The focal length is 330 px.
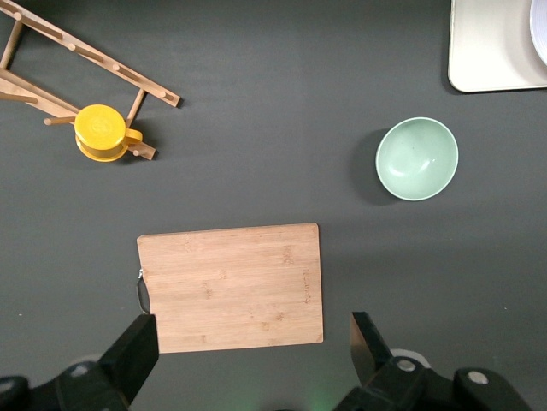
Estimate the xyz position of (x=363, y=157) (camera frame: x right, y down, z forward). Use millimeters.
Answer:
(155, -92, 587)

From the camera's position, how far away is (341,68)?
557 millimetres

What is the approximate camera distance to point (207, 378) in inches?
26.48

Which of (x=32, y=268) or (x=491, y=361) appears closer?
(x=32, y=268)

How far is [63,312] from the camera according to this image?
0.641 m

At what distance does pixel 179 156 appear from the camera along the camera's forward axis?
584mm

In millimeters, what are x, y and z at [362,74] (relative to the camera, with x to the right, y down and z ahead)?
(147, -227, 560)

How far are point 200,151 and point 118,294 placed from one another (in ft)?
1.054

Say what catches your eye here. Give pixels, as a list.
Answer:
- plate (541, 34)

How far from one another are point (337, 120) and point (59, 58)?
18.85 inches

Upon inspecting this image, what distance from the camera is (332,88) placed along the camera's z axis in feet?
1.850

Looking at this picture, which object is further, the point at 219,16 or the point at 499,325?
the point at 499,325

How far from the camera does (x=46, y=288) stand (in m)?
0.631

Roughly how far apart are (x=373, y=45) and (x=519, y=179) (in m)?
0.357

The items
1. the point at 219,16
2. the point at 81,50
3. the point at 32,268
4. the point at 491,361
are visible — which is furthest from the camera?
the point at 491,361

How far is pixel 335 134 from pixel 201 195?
0.859 ft

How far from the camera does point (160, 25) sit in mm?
541

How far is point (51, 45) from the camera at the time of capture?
21.44 inches
